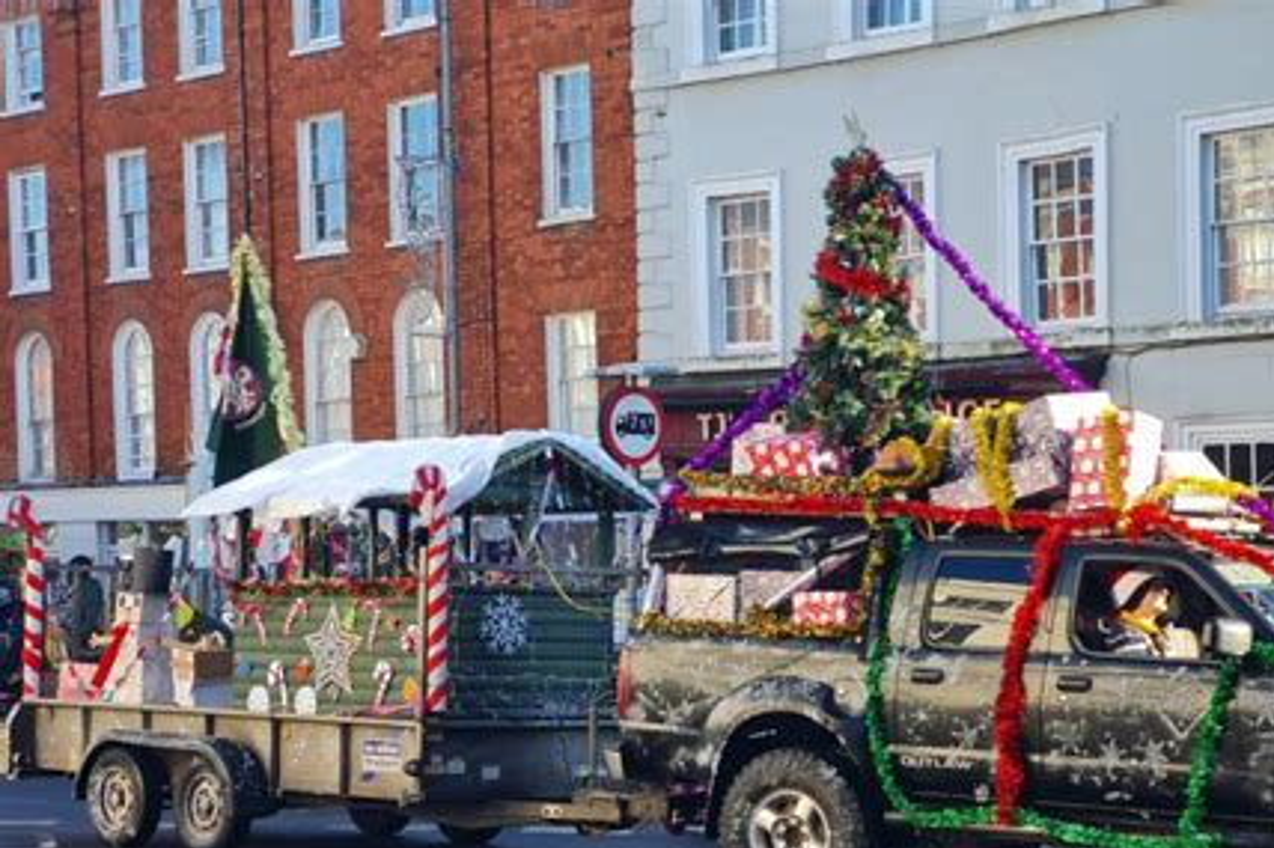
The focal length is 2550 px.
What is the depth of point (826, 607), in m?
12.117
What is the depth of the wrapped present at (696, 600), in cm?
1263.3
